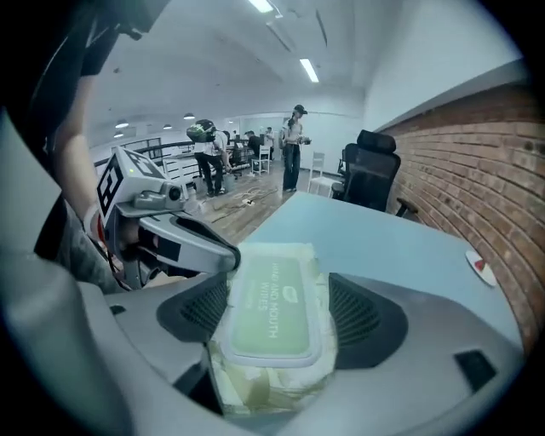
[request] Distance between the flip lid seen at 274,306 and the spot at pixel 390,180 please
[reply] Approx. 1.36 metres.
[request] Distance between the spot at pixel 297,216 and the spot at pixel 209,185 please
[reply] Approx. 2.45 metres.
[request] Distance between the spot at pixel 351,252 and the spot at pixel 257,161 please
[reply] Approx. 3.93 metres.
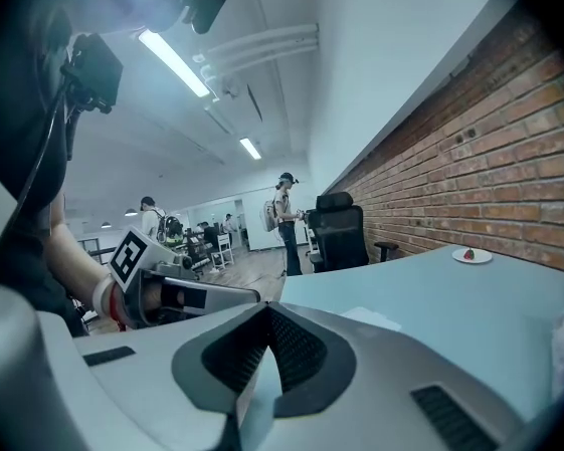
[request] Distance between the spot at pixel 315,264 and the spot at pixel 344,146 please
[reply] Approx. 1.25 metres.
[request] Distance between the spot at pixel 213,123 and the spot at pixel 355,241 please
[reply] Approx. 3.54 metres.
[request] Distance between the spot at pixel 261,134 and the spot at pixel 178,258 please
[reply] Approx. 4.11 metres.
